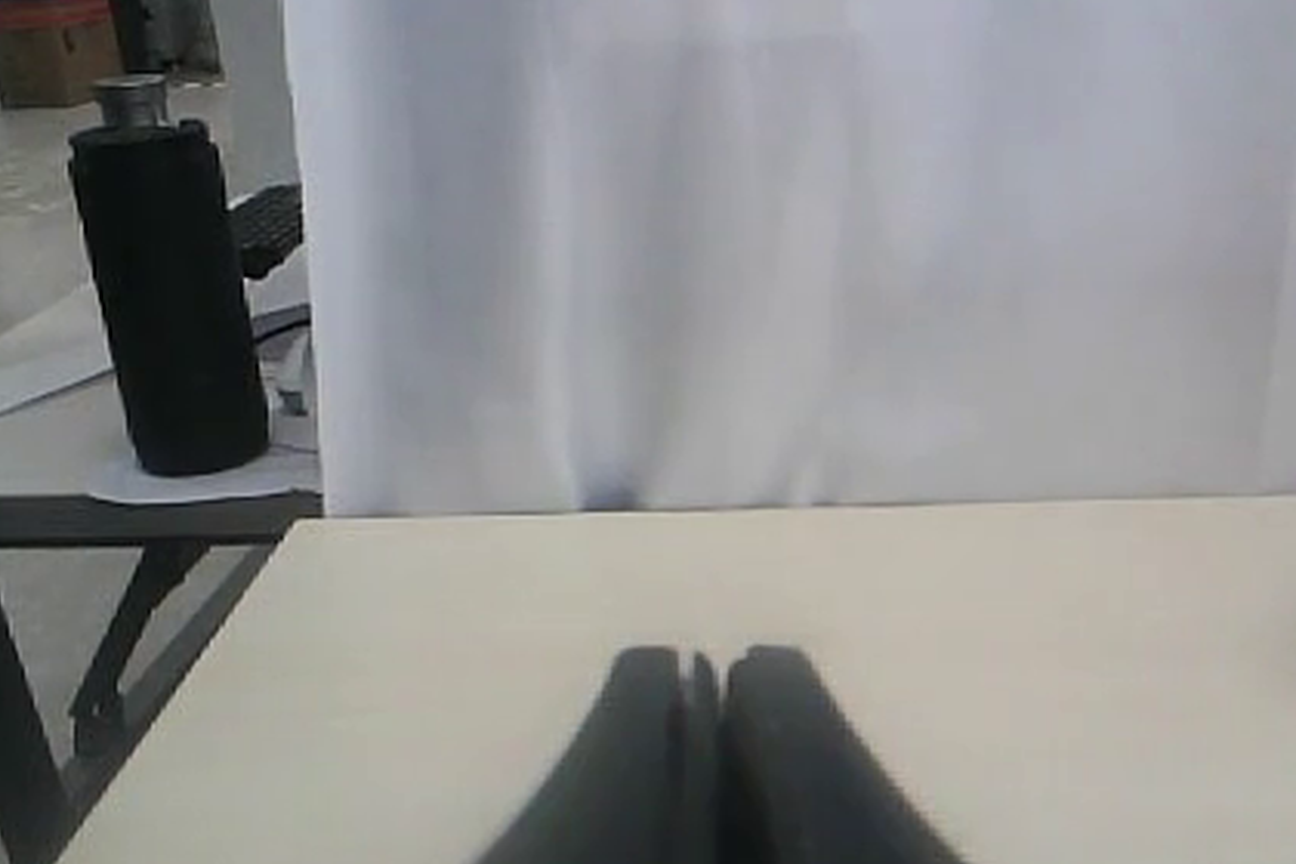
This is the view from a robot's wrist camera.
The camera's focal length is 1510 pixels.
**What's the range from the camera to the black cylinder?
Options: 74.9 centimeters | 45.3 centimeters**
74.9 centimeters

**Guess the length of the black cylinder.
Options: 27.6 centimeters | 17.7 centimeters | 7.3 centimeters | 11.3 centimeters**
17.7 centimeters

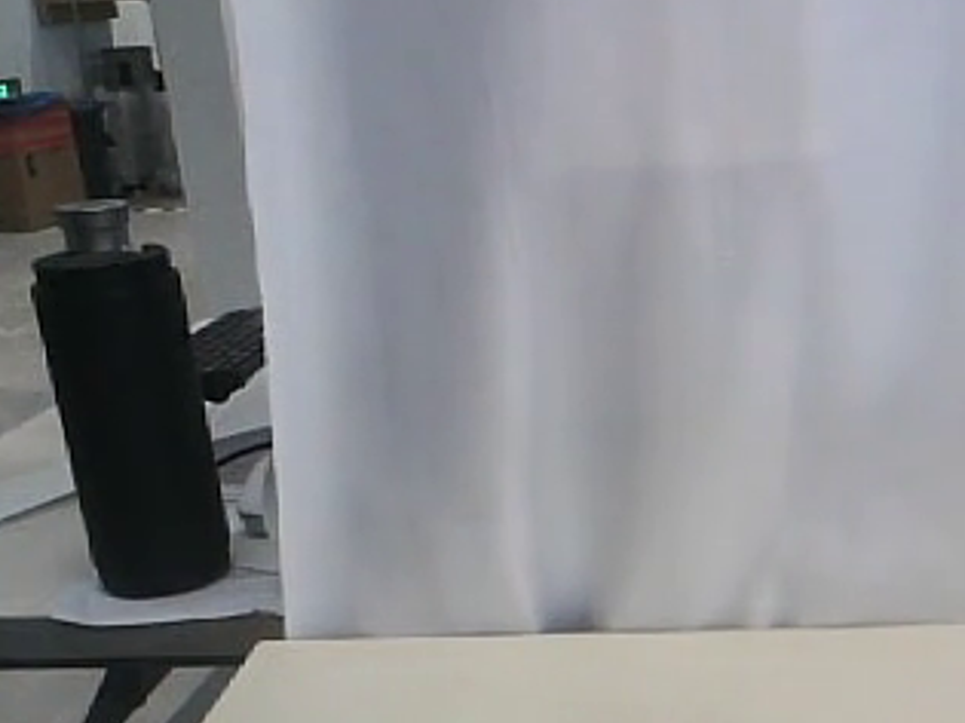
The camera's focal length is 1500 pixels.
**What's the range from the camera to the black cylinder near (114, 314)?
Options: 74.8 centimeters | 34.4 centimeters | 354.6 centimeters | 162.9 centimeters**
74.8 centimeters

